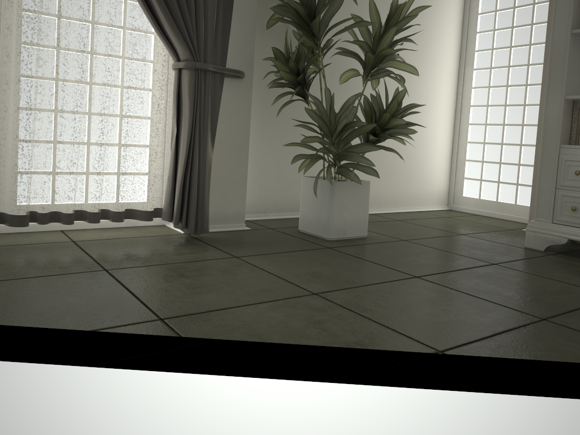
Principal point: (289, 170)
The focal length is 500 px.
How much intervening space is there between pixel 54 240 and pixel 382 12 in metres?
3.01

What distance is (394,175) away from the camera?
4374 millimetres

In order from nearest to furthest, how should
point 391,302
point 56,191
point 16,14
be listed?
point 391,302, point 16,14, point 56,191

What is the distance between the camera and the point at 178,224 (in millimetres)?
2548

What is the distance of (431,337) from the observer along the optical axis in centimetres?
155

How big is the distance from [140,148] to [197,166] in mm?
367

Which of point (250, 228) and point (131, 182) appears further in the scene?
point (250, 228)

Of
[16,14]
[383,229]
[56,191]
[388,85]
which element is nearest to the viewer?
[16,14]

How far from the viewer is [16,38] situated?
2290 mm

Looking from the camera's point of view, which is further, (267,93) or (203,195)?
(267,93)

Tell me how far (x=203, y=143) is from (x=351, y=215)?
1004 millimetres

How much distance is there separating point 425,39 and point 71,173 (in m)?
3.25

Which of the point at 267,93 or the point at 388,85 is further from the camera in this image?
the point at 388,85

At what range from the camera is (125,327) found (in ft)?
4.86

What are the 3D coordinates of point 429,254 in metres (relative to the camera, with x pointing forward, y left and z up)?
(2.75, -0.77, -0.46)

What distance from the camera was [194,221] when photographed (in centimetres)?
258

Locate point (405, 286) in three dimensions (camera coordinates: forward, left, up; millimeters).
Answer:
(2095, -485, -489)

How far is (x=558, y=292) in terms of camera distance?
2.16m

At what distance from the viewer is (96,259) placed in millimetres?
2226

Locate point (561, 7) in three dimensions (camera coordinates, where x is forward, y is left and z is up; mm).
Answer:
(3018, -1636, 981)

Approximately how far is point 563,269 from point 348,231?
3.81 feet

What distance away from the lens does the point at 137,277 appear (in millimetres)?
1985

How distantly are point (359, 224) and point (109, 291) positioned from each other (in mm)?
1694
